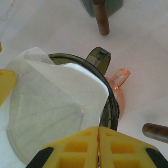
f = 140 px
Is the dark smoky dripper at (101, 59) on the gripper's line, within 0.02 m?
no
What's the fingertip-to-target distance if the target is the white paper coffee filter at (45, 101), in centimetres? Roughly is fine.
I'd put it at 6 cm.
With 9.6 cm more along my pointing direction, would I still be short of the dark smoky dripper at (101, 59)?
no
